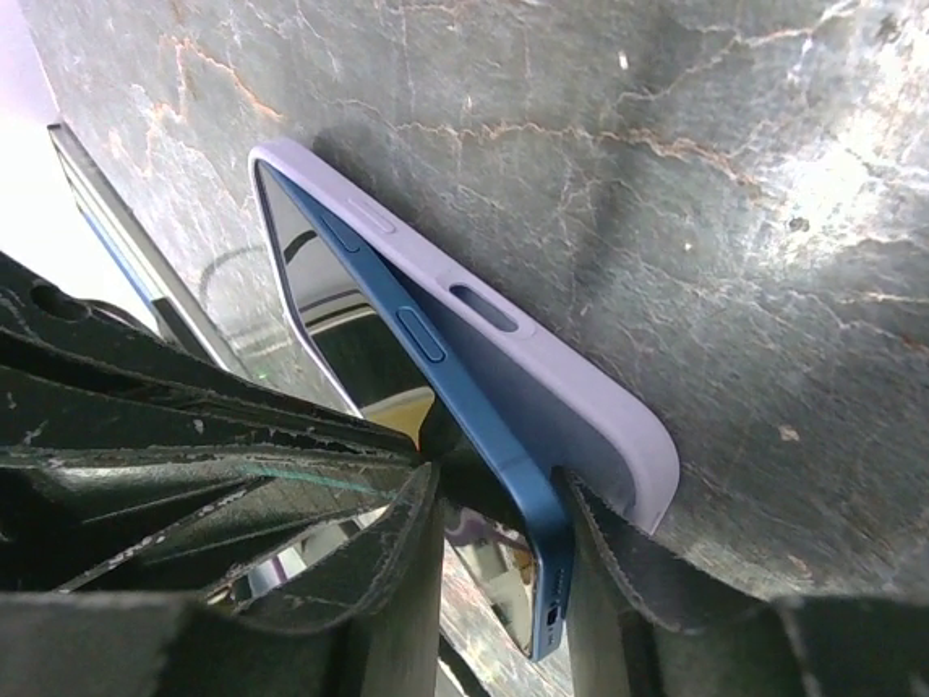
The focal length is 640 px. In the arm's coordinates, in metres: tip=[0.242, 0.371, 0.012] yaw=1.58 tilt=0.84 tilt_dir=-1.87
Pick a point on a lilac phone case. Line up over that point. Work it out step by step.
Lilac phone case: at (574, 417)
Where the gripper would land: (546, 452)
Error right in the image ≈ 0.018 m
Error up in the image ≈ 0.029 m
Image right, in the arm's axes = (cos(yaw), sin(yaw)) = (cos(1.58), sin(1.58)) = (-0.009, 1.000)
Image up, in the arm's axes = (-sin(yaw), cos(yaw)) = (-1.000, -0.009)
Move = error right * image right + error up * image up = 0.018 * (-0.009, 1.000) + 0.029 * (-1.000, -0.009) = (-0.029, 0.018) m
Goal = tip + move = (0.242, 0.371) + (-0.029, 0.018) = (0.213, 0.389) m
Length of the move = sqrt((-0.029)^2 + 0.018^2) = 0.034 m
Lined up before moving (within 0.02 m)? 0.034 >= 0.02, so no
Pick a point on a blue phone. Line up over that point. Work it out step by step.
Blue phone: at (376, 344)
Where the gripper would land: (546, 452)
Error right in the image ≈ -0.042 m
Error up in the image ≈ 0.020 m
Image right, in the arm's axes = (cos(yaw), sin(yaw)) = (cos(1.58), sin(1.58)) = (-0.009, 1.000)
Image up, in the arm's axes = (-sin(yaw), cos(yaw)) = (-1.000, -0.009)
Move = error right * image right + error up * image up = -0.042 * (-0.009, 1.000) + 0.020 * (-1.000, -0.009) = (-0.020, -0.042) m
Goal = tip + move = (0.242, 0.371) + (-0.020, -0.042) = (0.222, 0.329) m
Length of the move = sqrt((-0.020)^2 + (-0.042)^2) = 0.047 m
Lined up before moving (within 0.02 m)? 0.047 >= 0.02, so no
